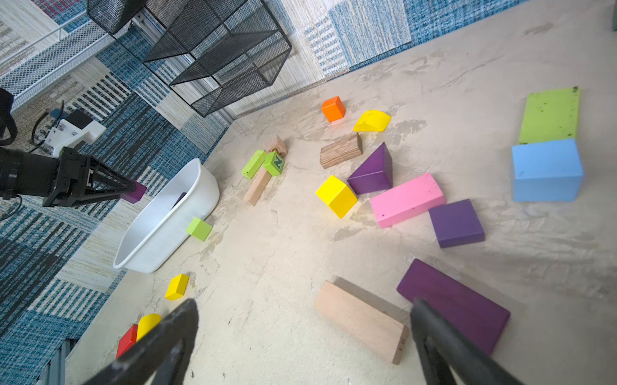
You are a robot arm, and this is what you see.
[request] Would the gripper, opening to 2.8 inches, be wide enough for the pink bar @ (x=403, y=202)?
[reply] yes
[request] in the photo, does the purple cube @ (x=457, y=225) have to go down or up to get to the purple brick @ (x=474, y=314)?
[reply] down
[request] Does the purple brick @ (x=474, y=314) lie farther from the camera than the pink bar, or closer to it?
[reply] closer
